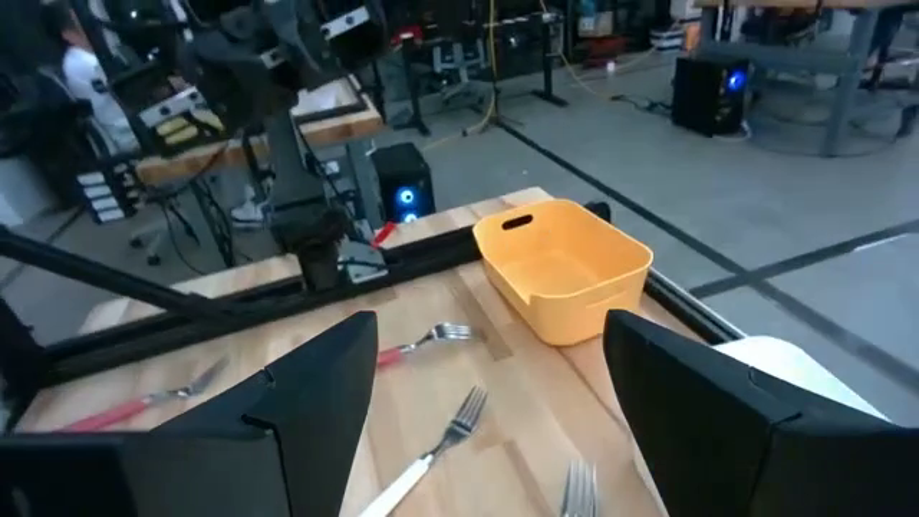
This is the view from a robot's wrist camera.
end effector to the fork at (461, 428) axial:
0.25 metres
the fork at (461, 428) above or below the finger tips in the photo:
below
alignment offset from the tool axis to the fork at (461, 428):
0.01 metres left; 0.25 metres down
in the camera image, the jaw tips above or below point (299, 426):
above
